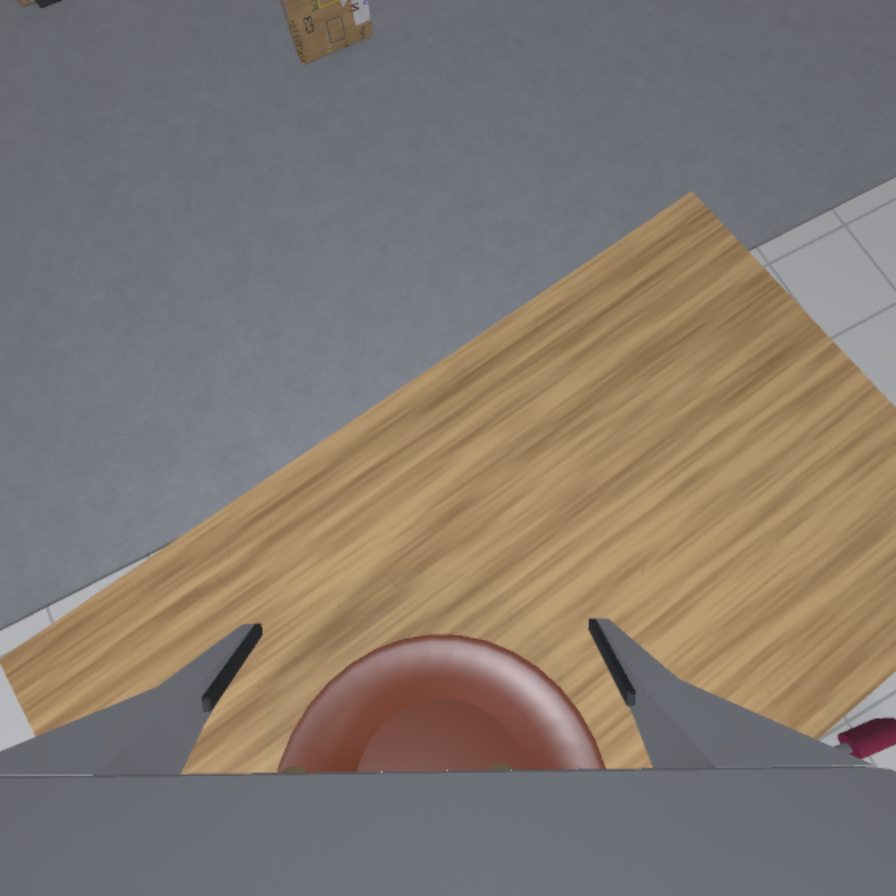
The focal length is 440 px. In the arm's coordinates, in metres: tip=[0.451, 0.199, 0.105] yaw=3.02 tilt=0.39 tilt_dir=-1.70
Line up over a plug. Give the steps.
Plug: at (868, 738)
Spot straight below the gripper: (433, 594)
Offset right in the image ≈ 0.190 m
Offset up in the image ≈ -0.061 m
Image right, in the arm's axes = (cos(yaw), sin(yaw)) = (cos(3.02), sin(3.02)) = (-0.993, 0.121)
Image up, in the arm's axes = (-sin(yaw), cos(yaw)) = (-0.121, -0.993)
Move = offset right × image right + offset up × image up = 0.190 × (-0.993, 0.121) + (-0.061) × (-0.121, -0.993) = (-0.181, 0.084) m
Goal = tip + move = (0.451, 0.199) + (-0.181, 0.084) = (0.270, 0.283) m
Length of the move = √((-0.181)² + 0.084²) = 0.200 m
Already lined up (within 0.02 m)? 0.200 ≥ 0.02, so no
